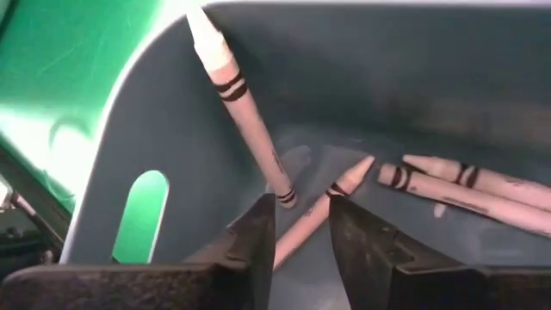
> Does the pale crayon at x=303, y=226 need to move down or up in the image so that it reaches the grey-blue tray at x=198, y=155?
up
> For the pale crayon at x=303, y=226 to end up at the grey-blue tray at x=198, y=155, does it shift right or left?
left
